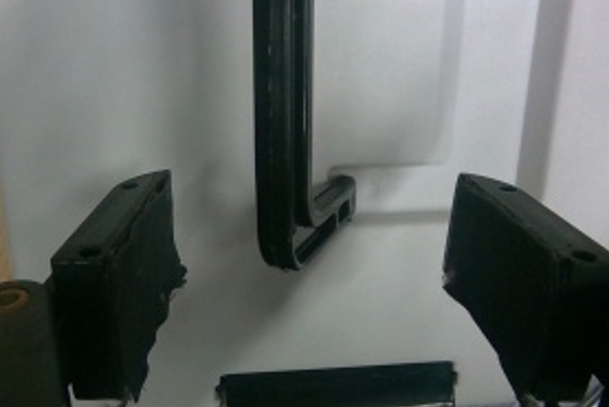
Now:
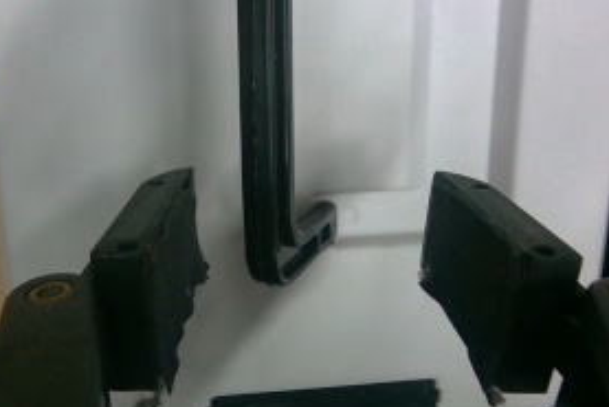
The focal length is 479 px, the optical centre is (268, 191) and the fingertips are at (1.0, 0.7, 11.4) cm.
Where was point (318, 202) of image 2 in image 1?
[336, 176]
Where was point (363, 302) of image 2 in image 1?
[383, 282]
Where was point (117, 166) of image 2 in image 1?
[122, 155]
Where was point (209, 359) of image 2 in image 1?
[220, 339]
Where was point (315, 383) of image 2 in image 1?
[329, 363]
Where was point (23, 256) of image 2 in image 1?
[23, 235]
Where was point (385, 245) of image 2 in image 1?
[408, 222]
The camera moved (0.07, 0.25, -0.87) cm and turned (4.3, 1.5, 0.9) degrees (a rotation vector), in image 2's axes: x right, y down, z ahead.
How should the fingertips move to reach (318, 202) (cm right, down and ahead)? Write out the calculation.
Match in image 1: (336, 176)
Lens distortion: small
Without the rotation = (336, 176) rotated by (-4.3, -1.5, -0.9) degrees = (323, 211)
Parallax in y = 211 - 202 = 9 px, too small to triangulate
Depth ≈ 14.2 cm
Right of the camera = (x - centre x) * depth / focal length = (318 - 268) * 14.2 / 479 = 1.5 cm
Down from the camera = (y - centre y) * depth / focal length = (202 - 191) * 14.2 / 479 = 0.3 cm
Offset = (right, down, depth) - fingertips = (1.5, 0.3, 14.2) - (1.0, 0.7, 11.4) = (0.5, -0.4, 2.8) cm
Would the fingertips close on that exact spot? no
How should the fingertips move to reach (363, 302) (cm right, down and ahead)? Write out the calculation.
Match in image 1: (383, 282)
Lens distortion: small
Without the rotation = (383, 282) rotated by (-4.3, -1.5, -0.9) degrees = (373, 317)
Parallax in y = 317 - 302 = 15 px
Pixels from centre = 317 - 191 = 126 px
Depth = (focal length * move down - pixels from centre * move ahead) / parallax = (479 * 0.25 - 126 * (-0.87)) / 15 = (119.75 - (-109.62)) / 15 = 229.37 / 15 = 15.3 cm
Right of the camera = (x - centre x) * depth / focal length = (363 - 268) * 15.3 / 479 = 3.0 cm
Down from the camera = (y - centre y) * depth / focal length = (302 - 191) * 15.3 / 479 = 3.5 cm
Offset = (right, down, depth) - fingertips = (3.0, 3.5, 15.3) - (1.0, 0.7, 11.4) = (2.0, 2.8, 3.9) cm
Would the fingertips close on that exact spot? no
